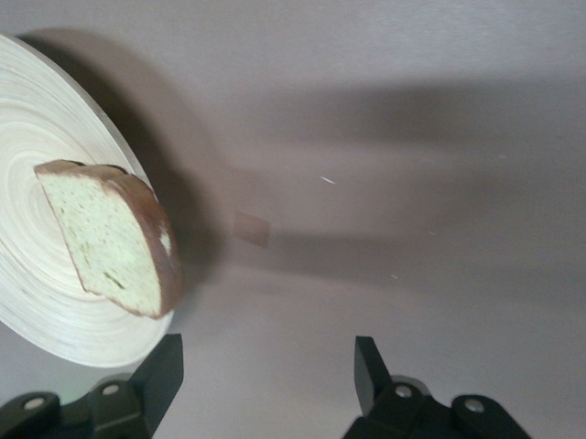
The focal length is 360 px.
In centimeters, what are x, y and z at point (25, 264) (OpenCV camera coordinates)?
(-27.3, 4.4, 35.5)

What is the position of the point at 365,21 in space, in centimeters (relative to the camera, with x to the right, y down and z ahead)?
(3.7, -10.6, 18.7)

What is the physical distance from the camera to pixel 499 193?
0.20 metres

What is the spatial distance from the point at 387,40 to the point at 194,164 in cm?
15.3

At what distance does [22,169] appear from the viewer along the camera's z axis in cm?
30.8

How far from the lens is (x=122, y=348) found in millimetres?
327

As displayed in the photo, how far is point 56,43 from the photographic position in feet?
0.85

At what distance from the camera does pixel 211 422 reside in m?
0.39

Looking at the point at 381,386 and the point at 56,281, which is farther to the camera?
the point at 56,281

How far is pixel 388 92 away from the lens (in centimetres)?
19.6

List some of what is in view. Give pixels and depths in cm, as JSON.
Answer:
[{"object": "bread", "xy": [113, 237], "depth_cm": 23.5}]

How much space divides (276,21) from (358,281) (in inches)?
6.84

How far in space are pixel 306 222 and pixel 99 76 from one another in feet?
0.61

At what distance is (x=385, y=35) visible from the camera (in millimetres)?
186

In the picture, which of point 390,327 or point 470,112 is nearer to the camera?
point 470,112

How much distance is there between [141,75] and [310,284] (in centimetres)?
19.3

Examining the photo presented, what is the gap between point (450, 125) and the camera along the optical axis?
192mm

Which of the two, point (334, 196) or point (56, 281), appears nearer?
point (334, 196)
